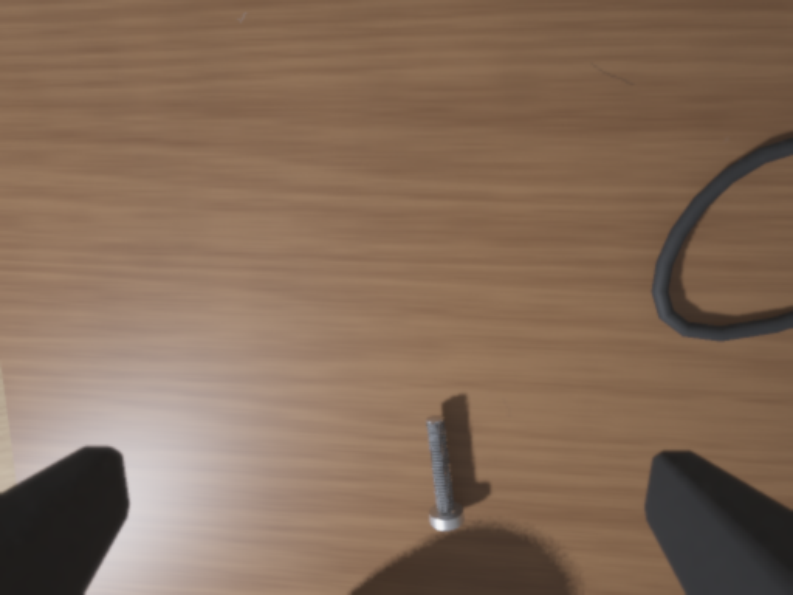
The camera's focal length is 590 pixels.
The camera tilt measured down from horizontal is 77 degrees.
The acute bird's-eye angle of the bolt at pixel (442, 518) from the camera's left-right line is 83 degrees.
